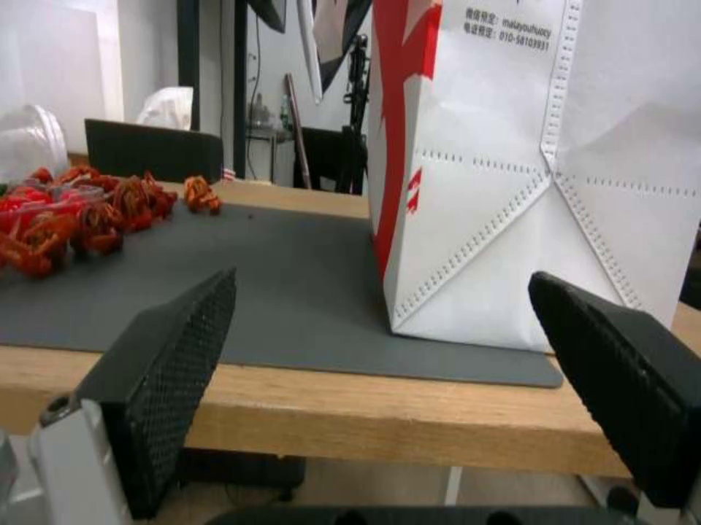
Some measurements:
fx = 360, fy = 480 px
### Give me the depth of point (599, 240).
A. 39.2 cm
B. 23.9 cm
B.

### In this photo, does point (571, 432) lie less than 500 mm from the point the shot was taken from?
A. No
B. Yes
B.

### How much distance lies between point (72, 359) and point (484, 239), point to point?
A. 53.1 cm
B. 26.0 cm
B.

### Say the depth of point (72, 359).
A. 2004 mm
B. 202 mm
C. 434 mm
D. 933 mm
B.

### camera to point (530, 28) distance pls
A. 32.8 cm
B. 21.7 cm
B.

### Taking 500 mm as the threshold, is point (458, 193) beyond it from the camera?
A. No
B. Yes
A.

